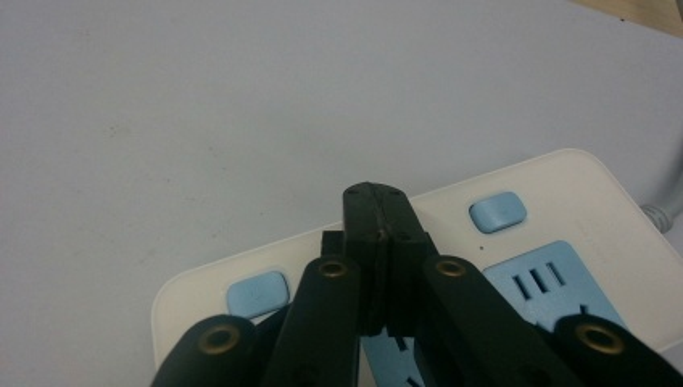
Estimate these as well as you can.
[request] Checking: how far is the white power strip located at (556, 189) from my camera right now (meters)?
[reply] Around 0.125 meters.
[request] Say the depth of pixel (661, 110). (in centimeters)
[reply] The camera is 18.0 centimeters from pixel (661, 110).
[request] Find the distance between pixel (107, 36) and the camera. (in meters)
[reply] Roughly 0.202 meters.
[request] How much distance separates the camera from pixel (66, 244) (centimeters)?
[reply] Estimated at 14.3 centimeters.
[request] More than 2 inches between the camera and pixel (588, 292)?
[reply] Yes.
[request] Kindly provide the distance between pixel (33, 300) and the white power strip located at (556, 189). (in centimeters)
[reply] 19.9 centimeters
